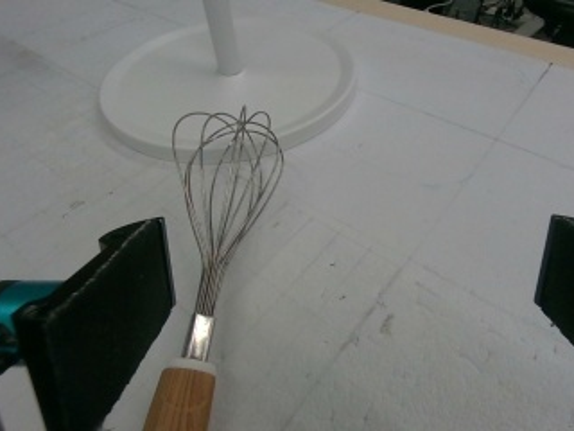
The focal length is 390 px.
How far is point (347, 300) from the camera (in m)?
0.19
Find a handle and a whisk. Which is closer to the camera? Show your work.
Handle: pixel (182, 404), depth ≈ 14.4 cm
Whisk: pixel (228, 189), depth ≈ 24.3 cm
Comparison: 14.4 < 24.3
Closer to the camera: handle
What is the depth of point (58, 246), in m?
0.22
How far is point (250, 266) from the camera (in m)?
0.20
